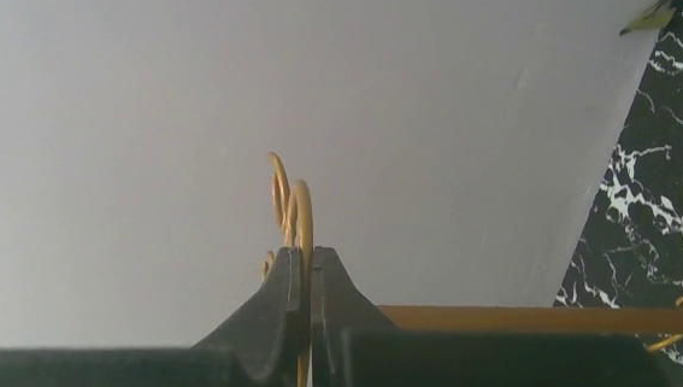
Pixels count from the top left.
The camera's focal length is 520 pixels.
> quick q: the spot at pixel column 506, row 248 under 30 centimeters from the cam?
No
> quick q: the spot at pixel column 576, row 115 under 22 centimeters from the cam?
No
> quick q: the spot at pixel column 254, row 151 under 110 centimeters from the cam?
Yes
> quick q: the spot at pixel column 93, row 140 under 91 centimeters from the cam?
Yes
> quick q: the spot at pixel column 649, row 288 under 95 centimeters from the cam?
Yes
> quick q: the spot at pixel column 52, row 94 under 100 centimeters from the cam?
Yes
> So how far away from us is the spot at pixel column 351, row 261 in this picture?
55.5 centimeters from the camera.
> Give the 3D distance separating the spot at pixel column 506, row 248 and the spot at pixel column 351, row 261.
16.9 centimeters or so.
